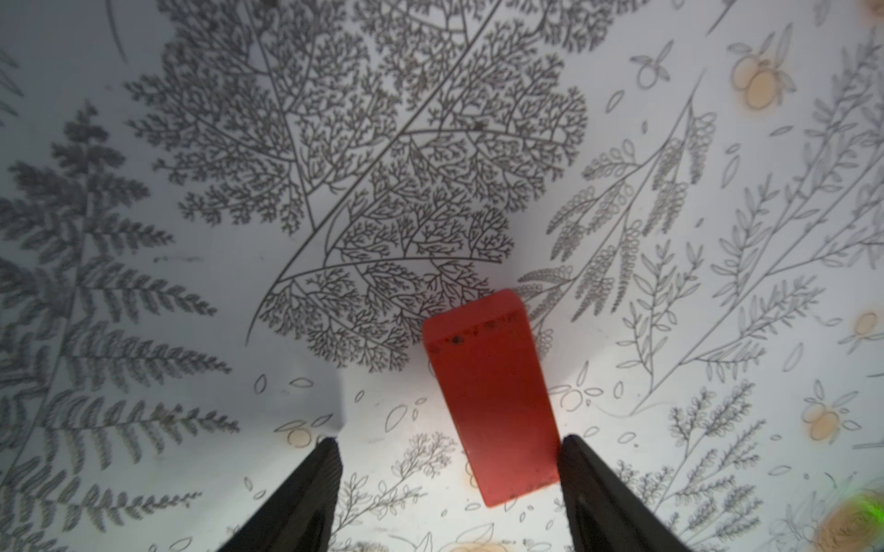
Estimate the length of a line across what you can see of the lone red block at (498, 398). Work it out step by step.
Physical span ≈ 2.8 cm
Edges: (451, 417), (544, 380)
Span in pixels = √((544 − 451)² + (417 − 380)²) = 100 px
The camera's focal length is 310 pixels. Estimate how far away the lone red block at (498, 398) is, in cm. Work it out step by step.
Depth = focal length × physical span ÷ span in pixels = 310 × 2.8 ÷ 100 = 8.7 cm
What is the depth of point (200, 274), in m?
0.087
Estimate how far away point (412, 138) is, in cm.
8.4
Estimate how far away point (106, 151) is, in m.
0.078
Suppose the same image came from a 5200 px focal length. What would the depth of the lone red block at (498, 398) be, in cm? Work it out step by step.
Depth = focal length × physical span ÷ span in pixels = 5200 × 2.8 ÷ 100 = 145.6 cm
